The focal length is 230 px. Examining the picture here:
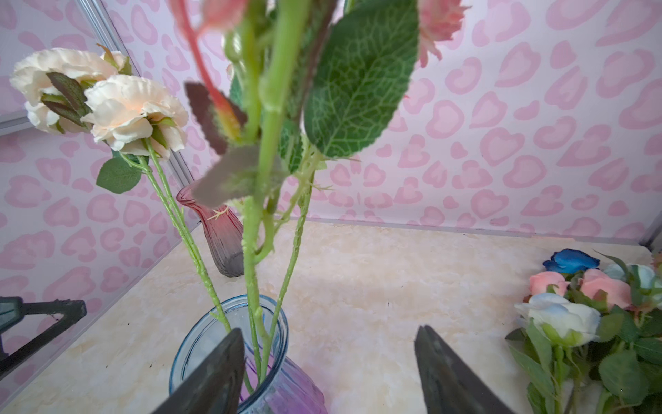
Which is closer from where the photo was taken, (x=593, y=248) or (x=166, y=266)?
(x=593, y=248)

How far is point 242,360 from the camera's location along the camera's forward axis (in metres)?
0.092

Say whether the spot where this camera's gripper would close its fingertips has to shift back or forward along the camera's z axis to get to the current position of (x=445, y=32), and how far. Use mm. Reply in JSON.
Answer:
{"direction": "forward", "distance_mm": 29}

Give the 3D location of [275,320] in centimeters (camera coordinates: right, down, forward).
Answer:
(-4.8, 9.5, 20.9)

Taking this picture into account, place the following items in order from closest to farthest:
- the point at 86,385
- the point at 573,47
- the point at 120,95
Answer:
the point at 120,95 < the point at 573,47 < the point at 86,385

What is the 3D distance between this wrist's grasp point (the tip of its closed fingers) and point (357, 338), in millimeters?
355

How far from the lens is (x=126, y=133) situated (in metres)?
0.199

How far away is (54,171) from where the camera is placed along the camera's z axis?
1.723ft

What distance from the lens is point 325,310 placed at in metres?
0.456

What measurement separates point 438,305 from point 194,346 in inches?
15.40

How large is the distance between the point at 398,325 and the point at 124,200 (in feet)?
2.529

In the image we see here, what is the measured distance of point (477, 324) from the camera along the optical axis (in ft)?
1.278

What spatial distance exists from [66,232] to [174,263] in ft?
0.761

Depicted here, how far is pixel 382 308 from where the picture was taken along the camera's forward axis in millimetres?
440

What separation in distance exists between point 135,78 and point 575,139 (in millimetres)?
659

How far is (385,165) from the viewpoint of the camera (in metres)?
0.565

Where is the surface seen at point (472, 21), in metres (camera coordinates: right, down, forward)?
(0.240, -0.291, 0.386)

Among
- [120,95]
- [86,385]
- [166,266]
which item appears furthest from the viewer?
[166,266]

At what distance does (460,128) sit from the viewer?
47.4 cm

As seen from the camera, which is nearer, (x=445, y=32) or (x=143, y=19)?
(x=445, y=32)

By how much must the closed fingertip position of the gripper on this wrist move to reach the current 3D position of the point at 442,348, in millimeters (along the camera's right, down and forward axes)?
(40, -6, -16)

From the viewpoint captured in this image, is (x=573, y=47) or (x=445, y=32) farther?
(x=573, y=47)

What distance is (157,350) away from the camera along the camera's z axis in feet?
1.479

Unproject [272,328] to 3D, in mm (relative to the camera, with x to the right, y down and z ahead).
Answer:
(-49, 99, 203)

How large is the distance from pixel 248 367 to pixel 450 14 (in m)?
0.290

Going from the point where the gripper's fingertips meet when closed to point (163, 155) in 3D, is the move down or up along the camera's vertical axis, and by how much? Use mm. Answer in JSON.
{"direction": "up", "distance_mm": 100}

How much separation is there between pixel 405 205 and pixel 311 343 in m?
0.380
